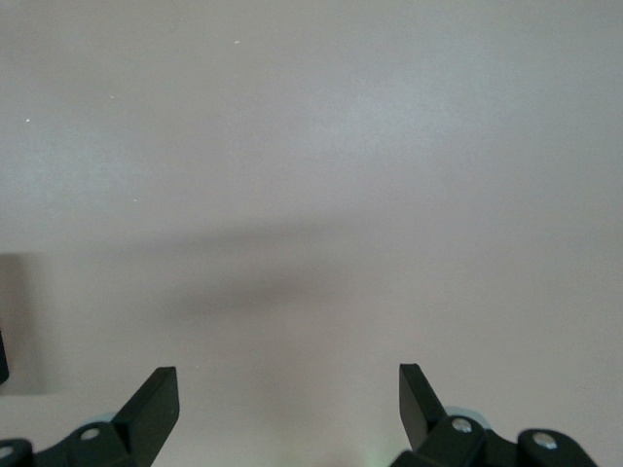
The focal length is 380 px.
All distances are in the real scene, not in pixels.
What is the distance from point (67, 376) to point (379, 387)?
1.751 ft

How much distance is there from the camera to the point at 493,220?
0.557m

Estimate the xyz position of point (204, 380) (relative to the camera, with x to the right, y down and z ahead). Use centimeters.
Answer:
(-18.4, 24.6, 63.2)

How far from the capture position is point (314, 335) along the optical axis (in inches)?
23.86

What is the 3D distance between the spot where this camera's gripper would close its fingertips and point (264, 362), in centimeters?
48.5

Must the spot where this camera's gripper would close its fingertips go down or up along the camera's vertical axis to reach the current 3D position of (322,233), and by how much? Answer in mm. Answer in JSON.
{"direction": "up", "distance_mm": 63}

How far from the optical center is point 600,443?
614 millimetres

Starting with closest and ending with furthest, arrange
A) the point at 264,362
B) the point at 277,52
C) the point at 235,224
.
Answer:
the point at 277,52, the point at 235,224, the point at 264,362

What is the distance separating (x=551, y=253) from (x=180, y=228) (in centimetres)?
56.6

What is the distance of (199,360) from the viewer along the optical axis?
62.6cm

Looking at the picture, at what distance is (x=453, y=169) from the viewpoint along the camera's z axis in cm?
54.7

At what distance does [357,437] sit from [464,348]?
0.236m

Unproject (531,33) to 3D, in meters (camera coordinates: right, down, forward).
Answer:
(0.297, -0.274, 0.507)

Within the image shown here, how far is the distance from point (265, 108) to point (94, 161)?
0.904 ft

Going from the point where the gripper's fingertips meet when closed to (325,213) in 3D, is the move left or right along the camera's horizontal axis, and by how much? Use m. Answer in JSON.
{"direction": "right", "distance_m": 0.028}

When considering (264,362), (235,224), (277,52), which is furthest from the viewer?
(264,362)

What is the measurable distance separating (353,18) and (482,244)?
0.374 meters

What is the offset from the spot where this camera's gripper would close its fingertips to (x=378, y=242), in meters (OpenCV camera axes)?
(0.108, -0.048, 0.409)

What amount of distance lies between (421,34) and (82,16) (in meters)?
0.481

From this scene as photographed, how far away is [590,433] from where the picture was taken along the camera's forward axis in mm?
612

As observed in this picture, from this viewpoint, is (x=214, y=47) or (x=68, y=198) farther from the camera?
(x=68, y=198)

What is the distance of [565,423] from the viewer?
61.1cm

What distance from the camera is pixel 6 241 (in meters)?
0.604

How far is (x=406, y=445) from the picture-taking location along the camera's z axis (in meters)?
0.635

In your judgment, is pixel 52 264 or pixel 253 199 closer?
pixel 253 199

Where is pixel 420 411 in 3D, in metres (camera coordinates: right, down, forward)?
(0.033, 0.055, 0.118)

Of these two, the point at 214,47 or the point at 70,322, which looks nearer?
the point at 214,47
